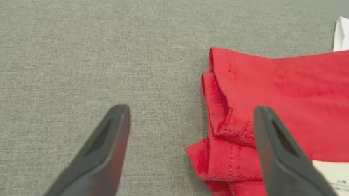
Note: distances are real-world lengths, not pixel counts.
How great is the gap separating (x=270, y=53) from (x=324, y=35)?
0.254ft

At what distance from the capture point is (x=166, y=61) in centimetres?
24.7

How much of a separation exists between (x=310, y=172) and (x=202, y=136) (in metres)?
0.129

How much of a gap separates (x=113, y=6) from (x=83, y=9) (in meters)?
0.029

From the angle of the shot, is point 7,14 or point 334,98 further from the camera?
point 7,14

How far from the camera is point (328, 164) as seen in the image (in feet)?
0.549

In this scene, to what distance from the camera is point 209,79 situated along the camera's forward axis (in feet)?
0.694

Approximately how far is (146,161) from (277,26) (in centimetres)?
20.5

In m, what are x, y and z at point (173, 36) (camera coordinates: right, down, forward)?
(0.000, -0.054, 0.272)

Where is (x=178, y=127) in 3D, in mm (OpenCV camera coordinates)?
(3, 20, 206)

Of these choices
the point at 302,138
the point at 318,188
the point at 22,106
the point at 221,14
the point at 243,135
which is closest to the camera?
the point at 318,188

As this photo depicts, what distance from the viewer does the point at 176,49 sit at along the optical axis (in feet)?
0.852

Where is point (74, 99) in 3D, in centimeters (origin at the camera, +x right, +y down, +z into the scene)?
(-6.7, 0.1, 21.2)

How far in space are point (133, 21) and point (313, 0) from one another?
0.225 meters

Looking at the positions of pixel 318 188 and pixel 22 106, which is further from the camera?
pixel 22 106

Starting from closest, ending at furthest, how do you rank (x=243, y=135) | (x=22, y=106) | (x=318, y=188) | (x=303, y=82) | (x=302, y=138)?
(x=318, y=188) → (x=243, y=135) → (x=302, y=138) → (x=22, y=106) → (x=303, y=82)

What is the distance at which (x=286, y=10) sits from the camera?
0.340 metres

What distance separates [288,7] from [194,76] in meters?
0.178

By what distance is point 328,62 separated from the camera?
23.6cm

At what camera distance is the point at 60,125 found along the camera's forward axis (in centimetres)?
19.7

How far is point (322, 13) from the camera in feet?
1.133

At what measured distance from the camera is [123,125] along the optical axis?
95mm

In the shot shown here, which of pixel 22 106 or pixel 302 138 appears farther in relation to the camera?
pixel 22 106
